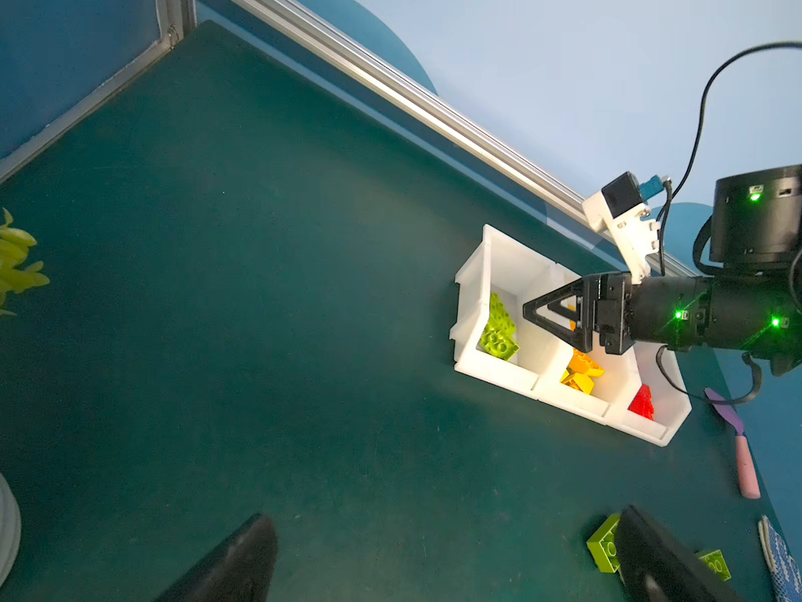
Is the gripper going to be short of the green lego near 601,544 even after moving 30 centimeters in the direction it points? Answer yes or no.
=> No.
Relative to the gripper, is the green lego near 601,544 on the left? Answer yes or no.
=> No.
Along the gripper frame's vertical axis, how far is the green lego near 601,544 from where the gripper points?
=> 28.2 centimeters down.
